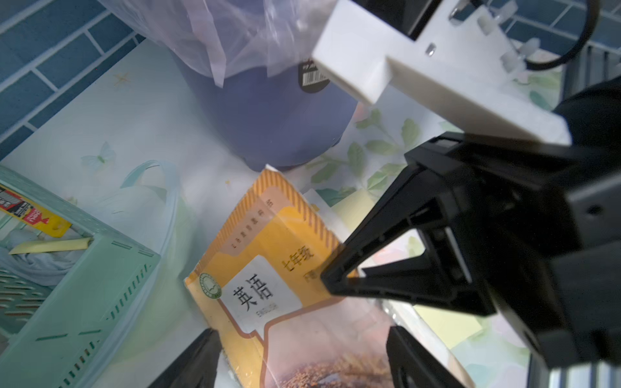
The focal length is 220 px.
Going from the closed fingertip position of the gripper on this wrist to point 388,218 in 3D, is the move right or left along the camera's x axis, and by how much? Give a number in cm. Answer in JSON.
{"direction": "right", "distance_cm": 3.9}

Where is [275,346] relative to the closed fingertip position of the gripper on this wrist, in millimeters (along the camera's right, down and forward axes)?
(-23, 54, 71)

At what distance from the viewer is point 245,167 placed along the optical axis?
0.309 m

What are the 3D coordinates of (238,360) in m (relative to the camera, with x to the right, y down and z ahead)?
(-0.059, 0.131, 0.192)

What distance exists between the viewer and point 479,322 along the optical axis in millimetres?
250

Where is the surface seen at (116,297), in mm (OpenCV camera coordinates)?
(-186, 88, 214)

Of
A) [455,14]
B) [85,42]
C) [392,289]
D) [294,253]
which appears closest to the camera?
[455,14]

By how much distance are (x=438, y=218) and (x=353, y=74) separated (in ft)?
0.208

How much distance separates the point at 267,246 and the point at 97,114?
1.300ft

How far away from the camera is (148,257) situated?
0.799 ft

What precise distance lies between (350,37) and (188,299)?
0.913ft

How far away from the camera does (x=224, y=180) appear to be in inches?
11.88

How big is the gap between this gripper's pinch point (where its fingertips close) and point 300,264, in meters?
0.041

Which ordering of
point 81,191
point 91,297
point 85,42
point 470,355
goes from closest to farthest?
1. point 91,297
2. point 470,355
3. point 81,191
4. point 85,42

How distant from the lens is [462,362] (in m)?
0.235

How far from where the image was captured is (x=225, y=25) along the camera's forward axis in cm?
11.5

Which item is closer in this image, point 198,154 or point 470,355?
point 470,355

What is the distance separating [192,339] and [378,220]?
24.1 centimetres

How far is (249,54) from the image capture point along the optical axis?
12.9 centimetres

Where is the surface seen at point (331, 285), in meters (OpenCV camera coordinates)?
(0.014, 0.045, 0.123)

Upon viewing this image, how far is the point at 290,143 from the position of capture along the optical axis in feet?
0.827

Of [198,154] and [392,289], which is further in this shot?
[198,154]

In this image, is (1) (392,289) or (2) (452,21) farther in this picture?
(1) (392,289)

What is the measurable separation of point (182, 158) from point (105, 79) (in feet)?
0.720

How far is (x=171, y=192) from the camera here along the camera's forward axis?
0.966ft

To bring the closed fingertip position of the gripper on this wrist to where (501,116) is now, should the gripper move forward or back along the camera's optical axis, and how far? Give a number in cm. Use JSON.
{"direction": "back", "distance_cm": 2.3}

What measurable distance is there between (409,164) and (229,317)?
176mm
